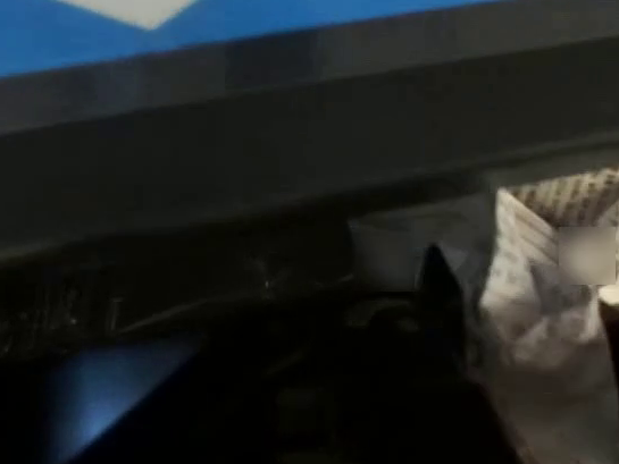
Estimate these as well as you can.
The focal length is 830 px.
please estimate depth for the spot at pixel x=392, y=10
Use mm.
113 millimeters

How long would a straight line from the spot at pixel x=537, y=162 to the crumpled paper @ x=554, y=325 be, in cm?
3.3 centimeters

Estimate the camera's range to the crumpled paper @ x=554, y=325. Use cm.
13.3 centimeters

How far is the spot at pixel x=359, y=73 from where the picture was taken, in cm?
11.1 centimeters

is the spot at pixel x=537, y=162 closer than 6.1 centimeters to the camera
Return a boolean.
False

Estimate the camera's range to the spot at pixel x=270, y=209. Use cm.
10.9 centimeters

